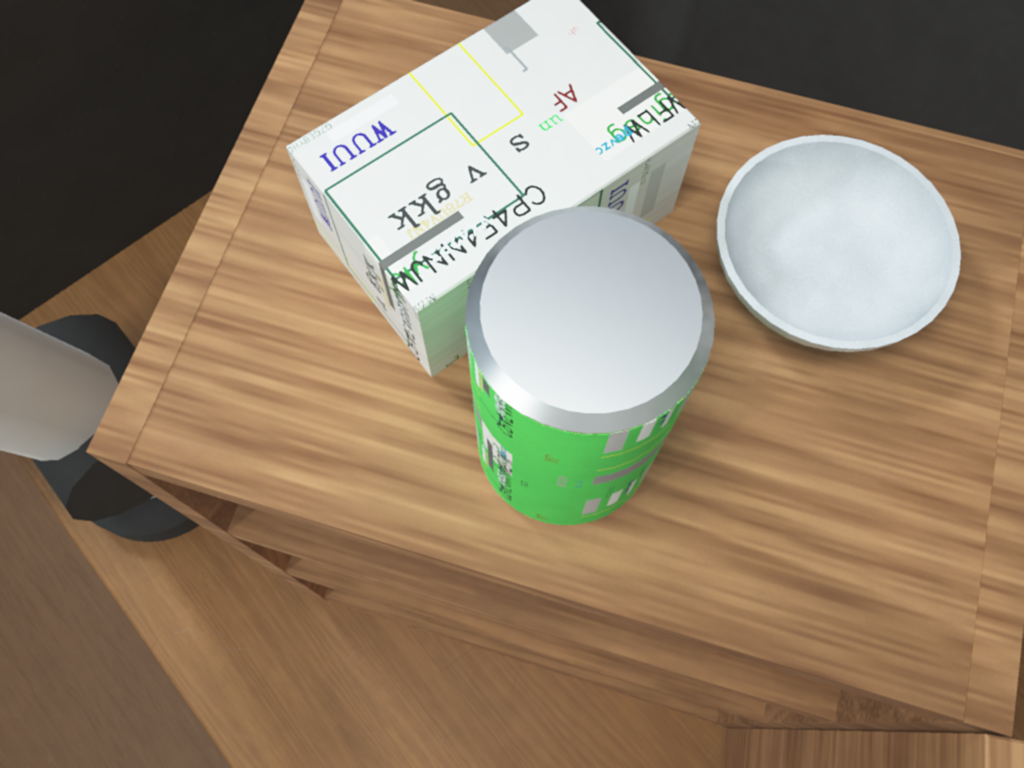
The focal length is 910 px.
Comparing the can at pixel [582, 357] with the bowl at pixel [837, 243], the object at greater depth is the bowl.
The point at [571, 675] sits 70 cm from the camera.
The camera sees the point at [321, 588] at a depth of 71 cm.
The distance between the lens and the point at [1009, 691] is 32 cm.
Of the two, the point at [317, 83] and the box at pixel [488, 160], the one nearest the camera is the box at pixel [488, 160].
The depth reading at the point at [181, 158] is 105 cm.
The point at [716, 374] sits 36 cm from the camera.
